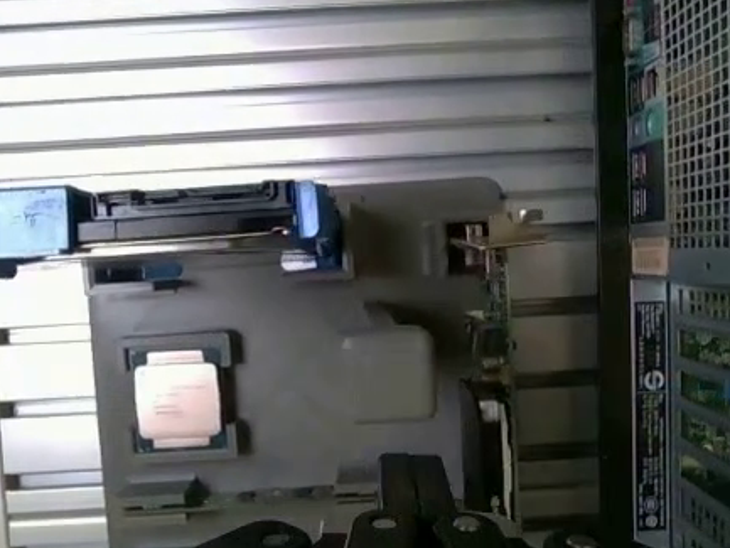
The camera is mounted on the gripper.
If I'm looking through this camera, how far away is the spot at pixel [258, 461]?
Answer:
341 mm
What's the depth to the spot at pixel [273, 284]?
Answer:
339 mm
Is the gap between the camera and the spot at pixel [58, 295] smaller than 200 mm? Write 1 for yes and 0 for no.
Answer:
0
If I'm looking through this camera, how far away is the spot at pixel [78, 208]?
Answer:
190 mm
